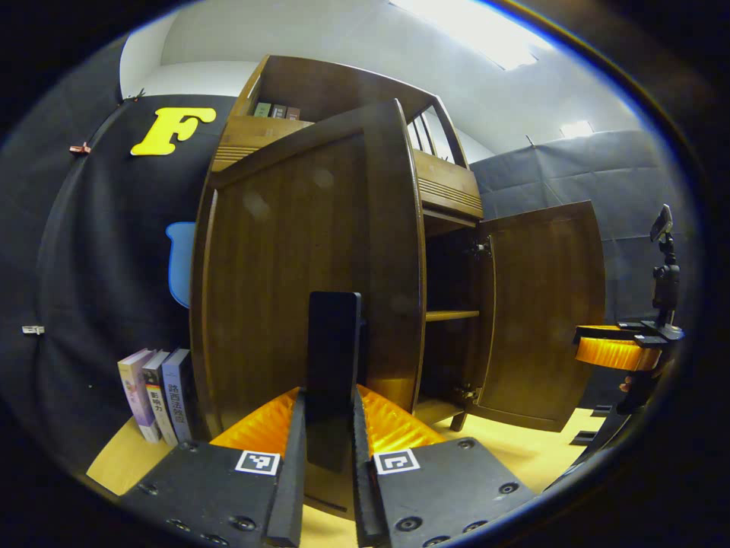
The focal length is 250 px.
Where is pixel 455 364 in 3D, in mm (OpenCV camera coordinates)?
(243, 260, 559)

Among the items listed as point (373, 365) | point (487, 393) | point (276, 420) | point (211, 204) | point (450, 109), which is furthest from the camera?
point (450, 109)

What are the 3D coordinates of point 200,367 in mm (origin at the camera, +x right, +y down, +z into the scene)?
(-217, 147, 251)

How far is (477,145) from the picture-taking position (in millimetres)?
2290

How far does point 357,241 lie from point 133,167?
35.88 inches

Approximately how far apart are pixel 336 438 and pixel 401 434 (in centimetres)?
4.2

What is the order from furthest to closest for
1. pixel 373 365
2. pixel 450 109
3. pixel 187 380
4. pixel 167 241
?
pixel 450 109, pixel 167 241, pixel 187 380, pixel 373 365

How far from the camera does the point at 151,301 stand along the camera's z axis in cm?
51.3

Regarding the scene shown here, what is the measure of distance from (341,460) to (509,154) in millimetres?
1717

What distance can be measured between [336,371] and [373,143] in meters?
0.176

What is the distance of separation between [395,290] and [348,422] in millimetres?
89

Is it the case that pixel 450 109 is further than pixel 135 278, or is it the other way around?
pixel 450 109

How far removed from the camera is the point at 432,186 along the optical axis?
0.465 meters

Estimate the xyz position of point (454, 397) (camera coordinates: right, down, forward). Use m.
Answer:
(0.248, 0.359, 0.532)

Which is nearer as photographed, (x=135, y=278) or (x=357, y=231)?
(x=357, y=231)

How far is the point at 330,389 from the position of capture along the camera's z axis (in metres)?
0.108

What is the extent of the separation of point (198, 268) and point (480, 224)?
1.858ft

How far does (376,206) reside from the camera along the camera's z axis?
158mm

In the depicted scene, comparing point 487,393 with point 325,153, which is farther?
point 487,393

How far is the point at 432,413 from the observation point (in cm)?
48.7

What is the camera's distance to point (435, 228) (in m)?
0.579

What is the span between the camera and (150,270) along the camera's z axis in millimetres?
517

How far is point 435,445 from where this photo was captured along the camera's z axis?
6.5 centimetres
